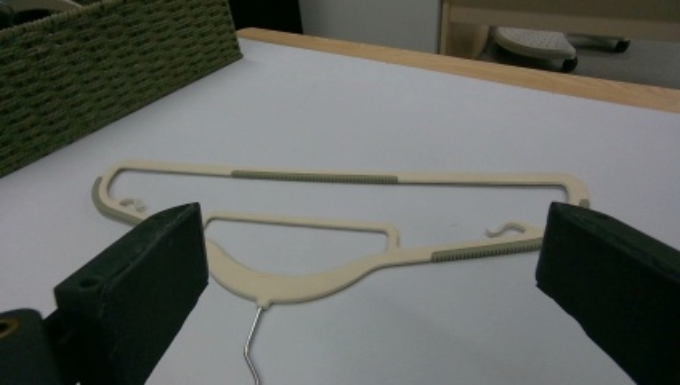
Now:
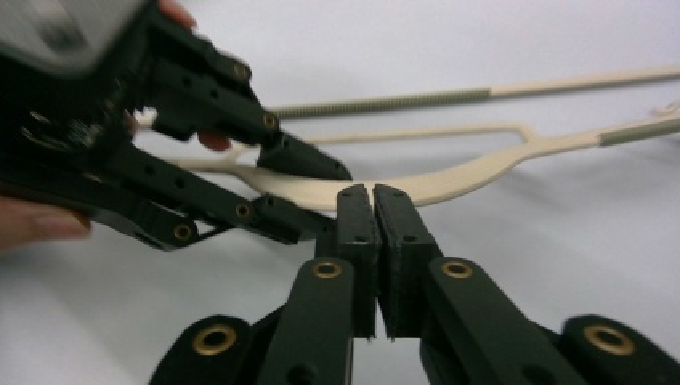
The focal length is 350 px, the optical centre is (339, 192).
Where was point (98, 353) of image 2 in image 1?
hidden
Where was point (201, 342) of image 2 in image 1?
on the gripper
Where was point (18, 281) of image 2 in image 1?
out of view
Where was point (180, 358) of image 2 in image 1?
on the gripper
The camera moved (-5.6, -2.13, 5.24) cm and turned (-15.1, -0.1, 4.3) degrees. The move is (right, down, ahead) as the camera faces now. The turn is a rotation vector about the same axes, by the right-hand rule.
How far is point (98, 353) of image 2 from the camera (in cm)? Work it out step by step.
Match in image 1: hidden, so can't triangulate
Depth by eye ≈ 17.1 cm
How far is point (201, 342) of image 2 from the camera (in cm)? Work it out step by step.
Match in image 1: it moves with the camera, so can't triangulate
Depth by eye ≈ 5.4 cm
